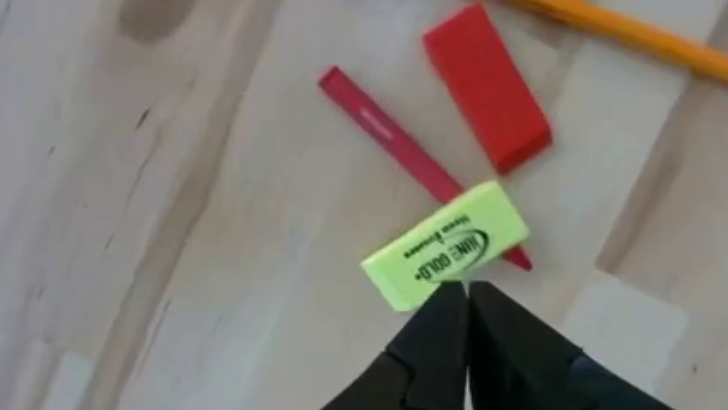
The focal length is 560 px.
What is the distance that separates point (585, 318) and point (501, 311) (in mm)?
111

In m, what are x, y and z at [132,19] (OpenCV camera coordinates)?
(-0.065, -0.052, 0.164)

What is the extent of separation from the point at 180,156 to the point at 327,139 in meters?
0.043

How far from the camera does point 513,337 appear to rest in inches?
3.05

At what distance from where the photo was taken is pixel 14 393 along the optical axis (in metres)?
0.178

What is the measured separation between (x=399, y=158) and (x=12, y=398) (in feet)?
0.454

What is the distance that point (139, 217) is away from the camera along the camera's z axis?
172 mm

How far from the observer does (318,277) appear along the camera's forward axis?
177 mm

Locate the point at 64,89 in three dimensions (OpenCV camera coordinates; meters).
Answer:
(-0.084, -0.032, 0.166)

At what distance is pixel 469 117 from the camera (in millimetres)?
167

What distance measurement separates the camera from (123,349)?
0.582ft

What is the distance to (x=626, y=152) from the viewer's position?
0.175 meters

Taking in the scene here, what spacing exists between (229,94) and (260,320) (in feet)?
0.228

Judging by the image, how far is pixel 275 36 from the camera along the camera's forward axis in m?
0.166

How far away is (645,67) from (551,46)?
1.29 inches

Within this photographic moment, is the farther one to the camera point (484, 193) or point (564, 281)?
point (564, 281)

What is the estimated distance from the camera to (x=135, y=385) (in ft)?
0.588

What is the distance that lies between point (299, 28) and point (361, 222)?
0.061 metres

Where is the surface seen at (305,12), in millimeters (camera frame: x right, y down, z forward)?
(-17, -56, 165)

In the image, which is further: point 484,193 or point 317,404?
point 317,404
